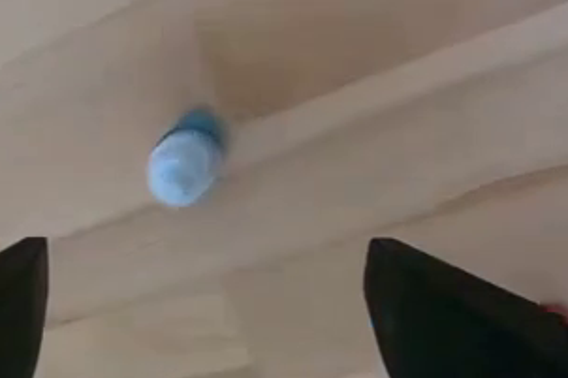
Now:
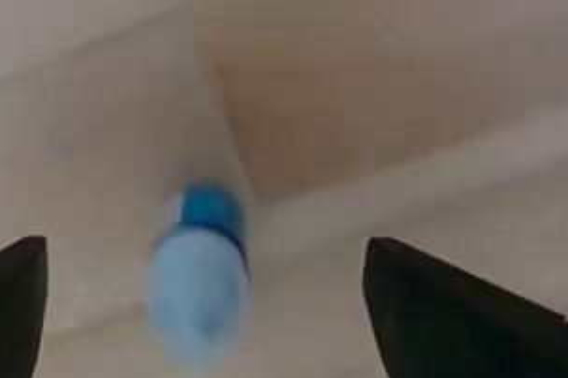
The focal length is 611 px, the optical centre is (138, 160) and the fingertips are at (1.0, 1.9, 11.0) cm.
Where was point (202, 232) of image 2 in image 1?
[188, 132]
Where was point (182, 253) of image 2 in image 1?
[172, 145]
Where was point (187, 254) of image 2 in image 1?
[175, 145]
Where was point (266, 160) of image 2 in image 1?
[238, 90]
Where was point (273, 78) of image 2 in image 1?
[241, 31]
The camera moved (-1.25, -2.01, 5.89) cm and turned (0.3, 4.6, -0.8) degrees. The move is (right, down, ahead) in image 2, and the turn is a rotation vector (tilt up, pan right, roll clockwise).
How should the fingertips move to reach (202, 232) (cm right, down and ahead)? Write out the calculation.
Same point in image 1: (188, 132)
Lens distortion: small
Without the rotation = (188, 132) rotated by (-0.3, -4.6, 0.8) degrees = (139, 136)
Parallax in y = 136 − 232 = -96 px
Pixels from centre = 136 − 160 = -24 px
Depth = (focal length × move down − pixels from centre × move ahead) / parallax = (611 × (-2.01) − (-24) × 5.89) / (-96) = (-1228.11 − (-141.36)) / (-96) = -1086.75 / (-96) = 11.3 cm
Right of the camera = (x − centre x) × depth / focal length = (202 − 138) × 11.3 / 611 = 1.2 cm
Down from the camera = (y − centre y) × depth / focal length = (232 − 160) × 11.3 / 611 = 1.3 cm
Offset = (right, down, depth) − fingertips = (1.2, 1.3, 11.3) − (1.0, 1.9, 11.0) = (0.2, -0.6, 0.3) cm
Between the fingers? maybe
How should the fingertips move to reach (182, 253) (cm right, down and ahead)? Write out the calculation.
Same point in image 1: (172, 145)
Lens distortion: small
Without the rotation = (172, 145) rotated by (-0.3, -4.6, 0.8) degrees = (123, 148)
Parallax in y = 148 − 253 = -105 px
Pixels from centre = 148 − 160 = -12 px
Depth = (focal length × move down − pixels from centre × move ahead) / parallax = (611 × (-2.01) − (-12) × 5.89) / (-105) = (-1228.11 − (-70.68)) / (-105) = -1157.43 / (-105) = 11.0 cm
Right of the camera = (x − centre x) × depth / focal length = (182 − 138) × 11.0 / 611 = 0.8 cm
Down from the camera = (y − centre y) × depth / focal length = (253 − 160) × 11.0 / 611 = 1.7 cm
Offset = (right, down, depth) − fingertips = (0.8, 1.7, 11.0) − (1.0, 1.9, 11.0) = (-0.2, -0.2, 0.0) cm
Between the fingers? yes
